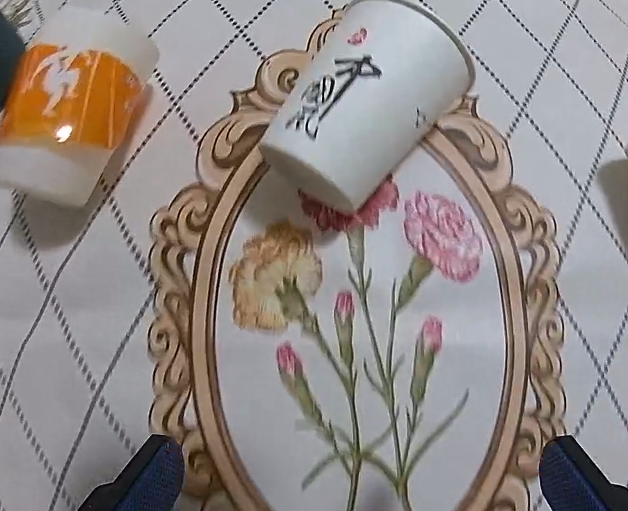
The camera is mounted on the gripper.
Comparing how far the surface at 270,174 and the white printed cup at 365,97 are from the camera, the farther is the surface at 270,174.
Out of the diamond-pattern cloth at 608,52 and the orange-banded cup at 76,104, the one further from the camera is the diamond-pattern cloth.
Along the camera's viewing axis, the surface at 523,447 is 17.7 centimetres out.
